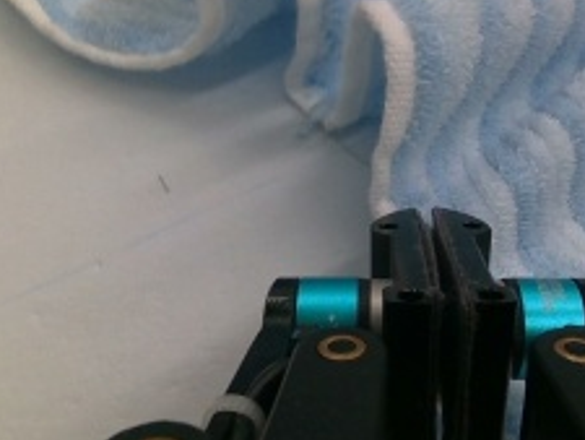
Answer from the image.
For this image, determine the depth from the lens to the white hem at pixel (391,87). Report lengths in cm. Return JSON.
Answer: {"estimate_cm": 10.9}
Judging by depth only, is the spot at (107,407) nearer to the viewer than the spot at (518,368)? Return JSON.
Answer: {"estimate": false}
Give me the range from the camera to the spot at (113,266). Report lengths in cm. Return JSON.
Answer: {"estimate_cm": 12.5}
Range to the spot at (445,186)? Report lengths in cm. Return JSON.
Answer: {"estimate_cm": 11.5}
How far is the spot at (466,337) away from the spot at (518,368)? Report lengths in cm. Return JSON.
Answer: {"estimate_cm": 1.0}
